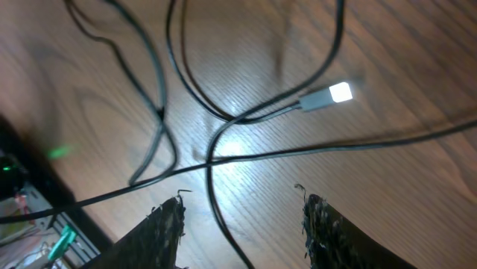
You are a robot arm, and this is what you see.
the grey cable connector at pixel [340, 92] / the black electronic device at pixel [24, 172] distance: 46.0 cm
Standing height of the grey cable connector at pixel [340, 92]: 2.1 cm
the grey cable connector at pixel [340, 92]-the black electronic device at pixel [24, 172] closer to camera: the grey cable connector
